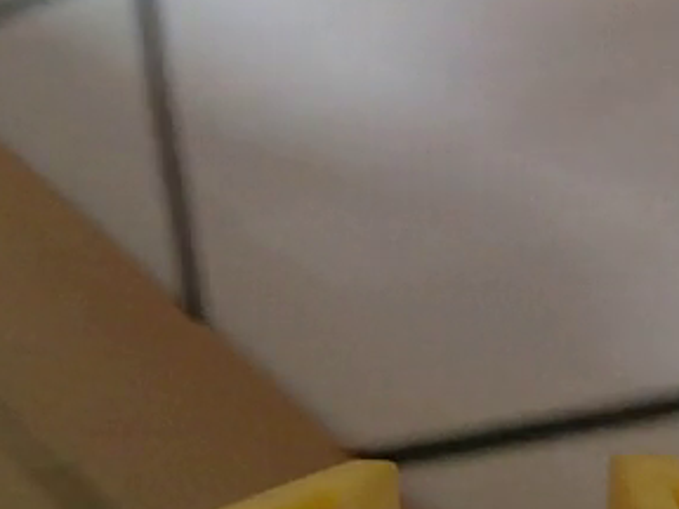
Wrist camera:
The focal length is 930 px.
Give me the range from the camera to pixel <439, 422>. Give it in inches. 5.9 in or so.
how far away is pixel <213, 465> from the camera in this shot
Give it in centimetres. Approximately 15.9 cm.
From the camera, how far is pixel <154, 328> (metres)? About 0.172 m.
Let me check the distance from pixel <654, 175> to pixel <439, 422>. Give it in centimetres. Looks like 5.1 cm.
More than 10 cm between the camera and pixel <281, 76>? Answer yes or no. Yes.
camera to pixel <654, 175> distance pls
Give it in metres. Pixel <654, 175> sits about 0.131 m away.
